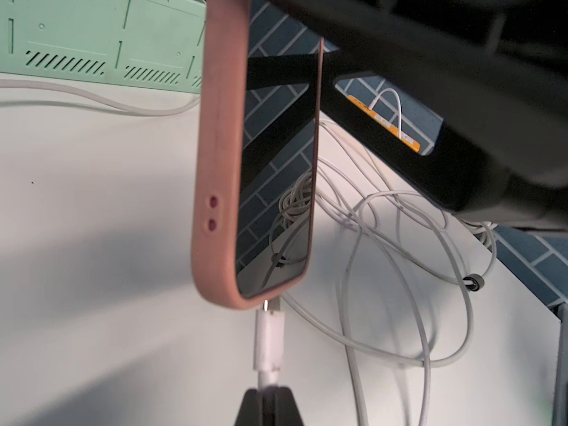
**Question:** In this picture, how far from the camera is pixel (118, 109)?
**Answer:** The depth is 26.7 centimeters.

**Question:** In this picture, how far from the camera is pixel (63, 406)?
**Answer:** The depth is 13.0 centimeters.

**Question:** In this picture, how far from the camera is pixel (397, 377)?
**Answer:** The depth is 24.5 centimeters.

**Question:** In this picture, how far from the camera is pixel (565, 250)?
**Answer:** The depth is 52.7 centimeters.

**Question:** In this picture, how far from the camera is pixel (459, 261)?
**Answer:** The depth is 43.4 centimeters.

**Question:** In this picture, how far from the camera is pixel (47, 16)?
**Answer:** The depth is 22.1 centimeters.

